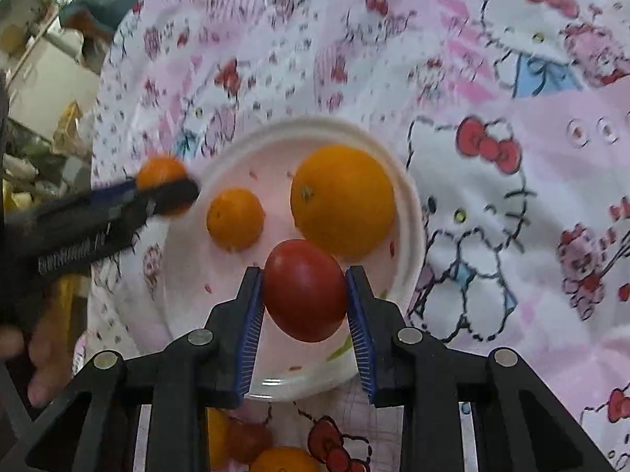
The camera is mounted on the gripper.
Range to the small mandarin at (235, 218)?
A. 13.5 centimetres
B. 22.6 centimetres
B
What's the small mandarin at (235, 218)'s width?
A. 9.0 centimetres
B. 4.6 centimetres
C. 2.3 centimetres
B
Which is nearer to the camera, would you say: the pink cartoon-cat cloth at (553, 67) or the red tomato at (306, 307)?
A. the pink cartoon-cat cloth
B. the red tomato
B
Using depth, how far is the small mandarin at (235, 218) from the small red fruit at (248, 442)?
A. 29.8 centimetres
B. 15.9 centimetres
B
